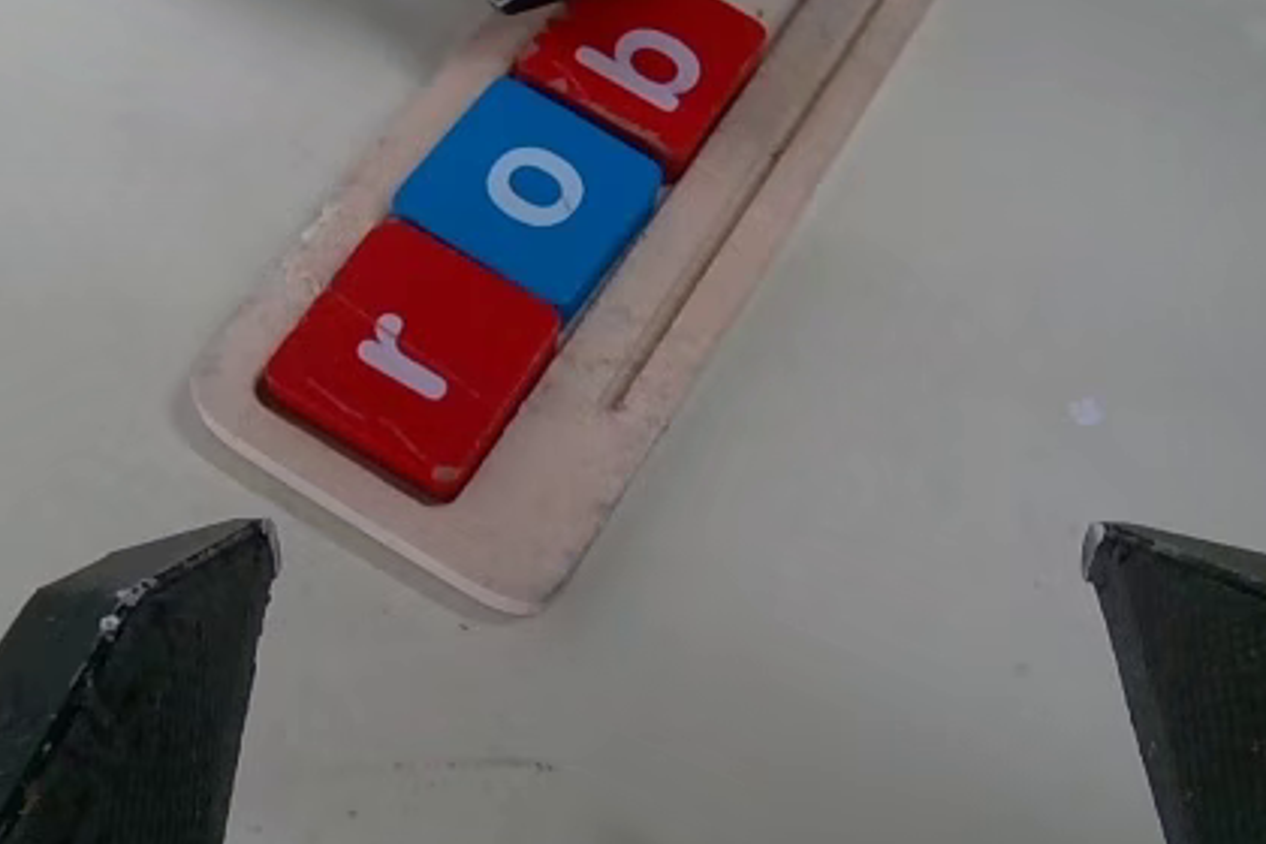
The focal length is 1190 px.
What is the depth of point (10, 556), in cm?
15.8
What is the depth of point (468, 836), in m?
0.147
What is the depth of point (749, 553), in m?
0.168
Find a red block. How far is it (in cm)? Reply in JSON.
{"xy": [646, 52], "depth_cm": 18.9}
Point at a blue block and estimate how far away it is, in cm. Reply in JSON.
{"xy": [525, 188], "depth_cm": 17.7}
